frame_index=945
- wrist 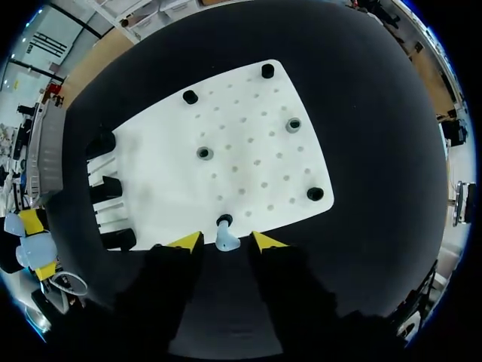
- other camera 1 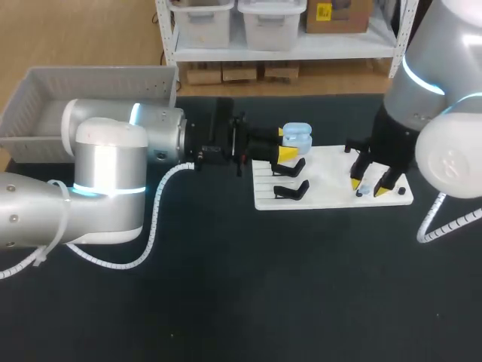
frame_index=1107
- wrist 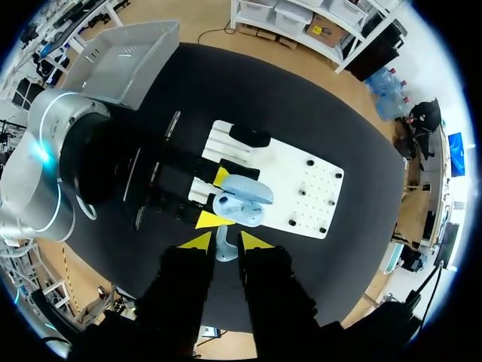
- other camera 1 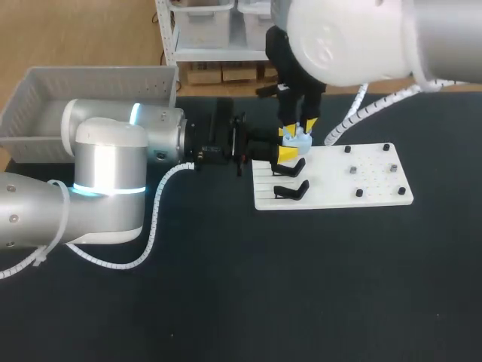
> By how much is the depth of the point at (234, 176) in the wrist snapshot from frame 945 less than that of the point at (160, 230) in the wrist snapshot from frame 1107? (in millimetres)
142 millimetres
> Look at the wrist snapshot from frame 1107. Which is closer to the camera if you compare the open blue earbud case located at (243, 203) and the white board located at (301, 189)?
The open blue earbud case
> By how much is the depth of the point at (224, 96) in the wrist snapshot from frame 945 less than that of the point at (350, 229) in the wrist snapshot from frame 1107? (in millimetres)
156 millimetres
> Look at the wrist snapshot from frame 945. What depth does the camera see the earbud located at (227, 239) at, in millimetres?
Approximately 105 millimetres
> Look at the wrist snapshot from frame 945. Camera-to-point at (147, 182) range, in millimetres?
Approximately 151 millimetres
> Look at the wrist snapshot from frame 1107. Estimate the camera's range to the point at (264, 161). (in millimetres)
Approximately 284 millimetres
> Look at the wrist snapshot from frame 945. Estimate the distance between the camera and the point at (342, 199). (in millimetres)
Approximately 125 millimetres
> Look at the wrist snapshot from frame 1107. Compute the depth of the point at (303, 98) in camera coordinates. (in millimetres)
Approximately 298 millimetres
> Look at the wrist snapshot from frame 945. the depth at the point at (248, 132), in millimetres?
Approximately 135 millimetres
